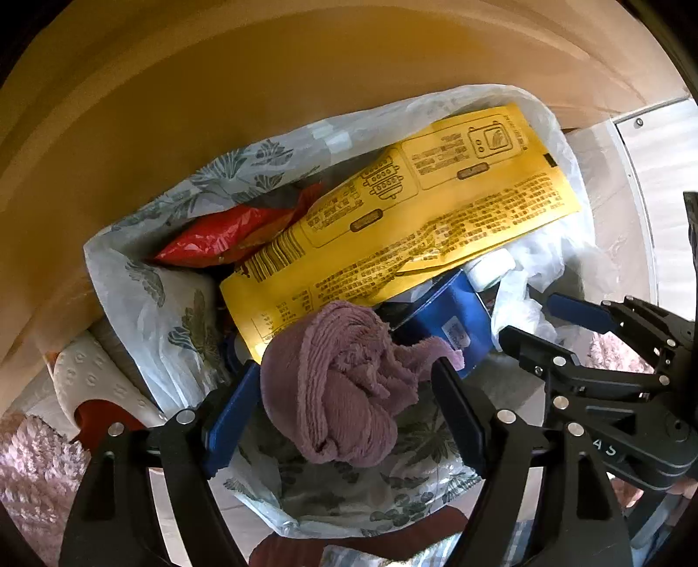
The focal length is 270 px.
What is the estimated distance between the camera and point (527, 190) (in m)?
0.111

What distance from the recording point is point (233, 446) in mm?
77

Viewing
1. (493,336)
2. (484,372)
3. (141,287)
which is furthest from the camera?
(484,372)

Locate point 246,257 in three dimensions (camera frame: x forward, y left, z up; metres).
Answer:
(0.153, 0.059, 0.021)

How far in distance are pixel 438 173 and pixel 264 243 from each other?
4.00 inches

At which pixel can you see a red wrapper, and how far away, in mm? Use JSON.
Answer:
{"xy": [217, 235], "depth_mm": 109}

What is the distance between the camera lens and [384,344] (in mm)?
116

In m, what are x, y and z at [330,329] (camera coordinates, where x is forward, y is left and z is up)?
(0.105, 0.006, -0.014)

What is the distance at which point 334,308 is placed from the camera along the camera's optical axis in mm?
109

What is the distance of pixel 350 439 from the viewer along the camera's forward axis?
95 millimetres

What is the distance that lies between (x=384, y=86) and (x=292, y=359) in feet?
0.367

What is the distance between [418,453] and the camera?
5.75 inches

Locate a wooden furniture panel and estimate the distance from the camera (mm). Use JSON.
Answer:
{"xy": [261, 87], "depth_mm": 59}

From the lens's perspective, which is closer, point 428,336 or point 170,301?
point 170,301

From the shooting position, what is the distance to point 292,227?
0.463 feet

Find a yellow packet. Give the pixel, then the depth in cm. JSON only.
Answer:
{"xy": [415, 217], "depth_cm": 12.5}

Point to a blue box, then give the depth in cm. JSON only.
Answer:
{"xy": [453, 318], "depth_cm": 14.9}

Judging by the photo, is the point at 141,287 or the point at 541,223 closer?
the point at 141,287

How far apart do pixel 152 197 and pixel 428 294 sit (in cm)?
14.6

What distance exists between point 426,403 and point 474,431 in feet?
0.358

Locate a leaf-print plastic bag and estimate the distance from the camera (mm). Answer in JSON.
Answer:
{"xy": [144, 305], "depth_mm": 85}

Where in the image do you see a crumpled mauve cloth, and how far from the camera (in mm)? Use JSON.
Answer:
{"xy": [340, 384], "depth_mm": 101}

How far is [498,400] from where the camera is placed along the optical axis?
0.500ft
